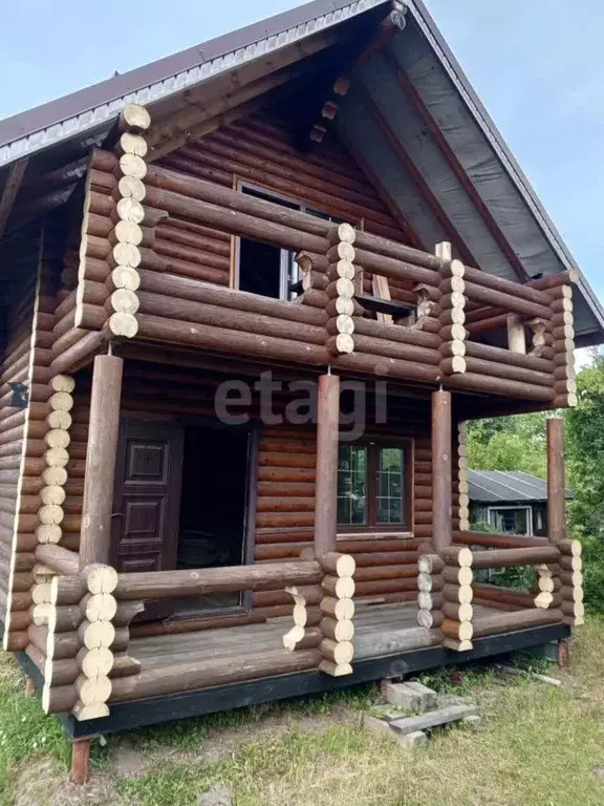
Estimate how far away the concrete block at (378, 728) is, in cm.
582.8
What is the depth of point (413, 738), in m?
5.602
